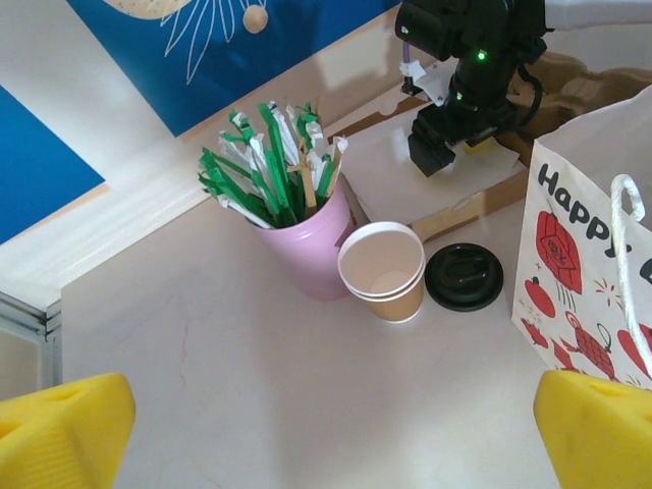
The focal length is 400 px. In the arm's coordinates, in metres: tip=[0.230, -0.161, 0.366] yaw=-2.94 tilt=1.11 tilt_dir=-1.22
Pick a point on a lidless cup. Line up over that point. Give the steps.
Lidless cup: pixel (382, 273)
Spot straight below the gripper: below the picture
Error right in the picture ≈ -0.022 m
Error up in the picture ≈ 0.192 m
Picture right, in the arm's axes = (cos(yaw), sin(yaw)) = (cos(-2.94), sin(-2.94)) = (-0.980, -0.200)
Picture up, in the arm's axes = (-sin(yaw), cos(yaw)) = (0.200, -0.980)
Move = error right · picture right + error up · picture up = -0.022 · (-0.980, -0.200) + 0.192 · (0.200, -0.980) = (0.060, -0.184) m
New position = tip + move = (0.230, -0.161) + (0.060, -0.184) = (0.290, -0.345) m
Distance to move = √(0.060² + (-0.184)²) = 0.194 m
Lined up to begin with (within 0.02 m)? 0.194 ≥ 0.02, so no
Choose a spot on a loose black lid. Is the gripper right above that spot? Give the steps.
Loose black lid: pixel (464, 277)
Spot straight below the gripper: below the picture
Error right in the picture ≈ 0.060 m
Error up in the picture ≈ 0.215 m
Picture right, in the arm's axes = (cos(yaw), sin(yaw)) = (cos(-2.94), sin(-2.94)) = (-0.980, -0.200)
Picture up, in the arm's axes = (-sin(yaw), cos(yaw)) = (0.200, -0.980)
Move = error right · picture right + error up · picture up = 0.060 · (-0.980, -0.200) + 0.215 · (0.200, -0.980) = (-0.016, -0.223) m
New position = tip + move = (0.230, -0.161) + (-0.016, -0.223) = (0.214, -0.384) m
Distance to move = √((-0.016)² + (-0.223)²) = 0.224 m
Lined up (within 0.02 m)? 0.224 ≥ 0.02, so no
